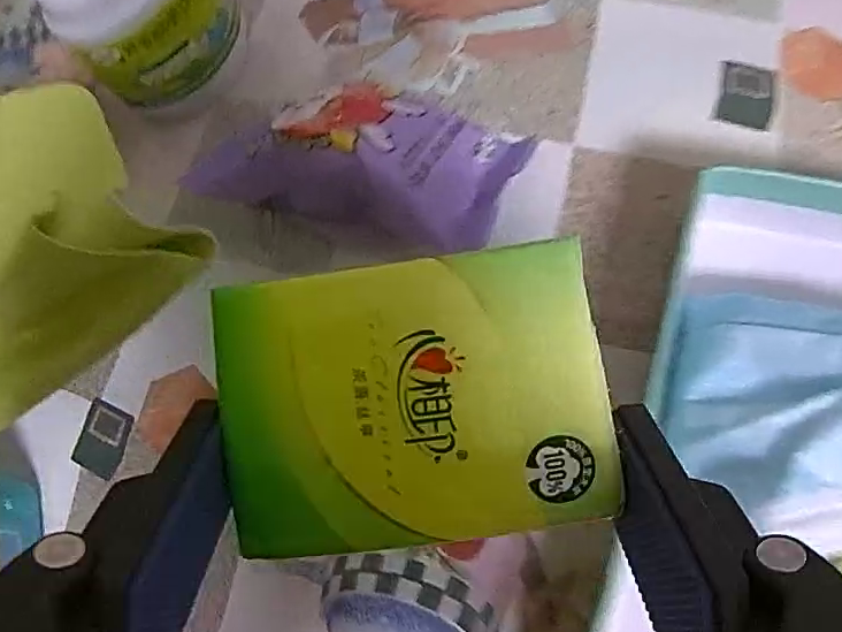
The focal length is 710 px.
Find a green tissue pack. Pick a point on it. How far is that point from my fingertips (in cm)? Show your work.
Where the fingertips would meet: pixel (417, 419), depth ≈ 12.9 cm
Green tissue pack: pixel (418, 405), depth ≈ 10.5 cm
Forward = object depth - fingertip depth = 10.5 - 12.9 = -2.4 cm
Right of the fingertips ≈ 0.0 cm
Down from the fingertips ≈ -0.9 cm
Total distance = sqrt(forward^2 + right^2 + down^2) = sqrt((-2.4)^2 + 0.0^2 + (-0.9)^2) = 2.6 cm
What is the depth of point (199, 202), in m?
0.242
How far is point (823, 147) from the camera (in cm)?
20.0
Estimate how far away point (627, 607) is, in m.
0.161
